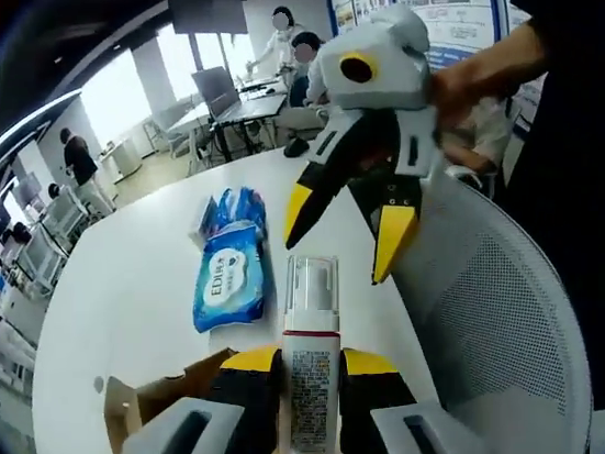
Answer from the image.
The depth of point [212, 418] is forty-six millimetres.
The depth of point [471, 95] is one hundred sixty-two millimetres.
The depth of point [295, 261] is one hundred twenty-five millimetres.
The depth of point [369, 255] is three hundred sixty-eight millimetres.
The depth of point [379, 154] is one hundred ninety millimetres.
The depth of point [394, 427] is forty-three millimetres.
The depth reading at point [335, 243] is four hundred one millimetres.
